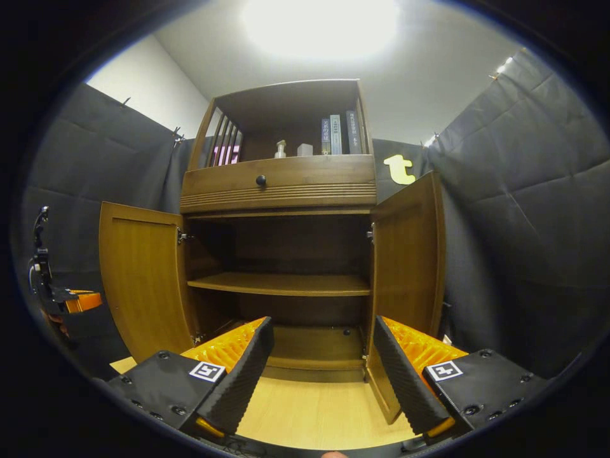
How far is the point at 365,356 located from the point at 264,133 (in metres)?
1.148

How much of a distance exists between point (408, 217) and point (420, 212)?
39mm

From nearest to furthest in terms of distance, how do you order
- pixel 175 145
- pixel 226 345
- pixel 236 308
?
pixel 226 345, pixel 236 308, pixel 175 145

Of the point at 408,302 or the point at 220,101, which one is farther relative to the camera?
the point at 220,101

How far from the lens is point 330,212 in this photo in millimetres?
487

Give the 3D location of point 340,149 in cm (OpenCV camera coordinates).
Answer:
(11.7, -31.4, 65.0)

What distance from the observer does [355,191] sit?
18.80 inches

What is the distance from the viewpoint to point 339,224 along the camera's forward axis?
828 millimetres

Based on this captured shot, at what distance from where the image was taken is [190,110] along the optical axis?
1.326 metres

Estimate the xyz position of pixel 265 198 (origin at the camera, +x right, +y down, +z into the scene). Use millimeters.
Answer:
(-100, -87, 507)

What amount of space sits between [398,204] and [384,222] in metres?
0.093

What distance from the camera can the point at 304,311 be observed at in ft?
2.826

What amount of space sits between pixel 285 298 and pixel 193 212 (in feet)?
1.913

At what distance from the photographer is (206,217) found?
0.540 meters

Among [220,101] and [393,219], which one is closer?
[393,219]

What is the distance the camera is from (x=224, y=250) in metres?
0.800

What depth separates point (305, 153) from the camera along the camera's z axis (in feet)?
2.659

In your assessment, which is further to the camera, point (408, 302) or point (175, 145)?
point (175, 145)

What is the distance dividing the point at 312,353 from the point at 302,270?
15.26 inches

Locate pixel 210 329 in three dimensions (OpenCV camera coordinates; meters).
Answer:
(-0.372, 0.429, 0.633)

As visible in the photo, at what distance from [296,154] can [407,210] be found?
2.401 ft

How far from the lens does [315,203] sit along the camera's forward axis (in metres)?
0.487

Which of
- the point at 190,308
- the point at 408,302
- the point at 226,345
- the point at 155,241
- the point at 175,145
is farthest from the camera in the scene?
the point at 175,145
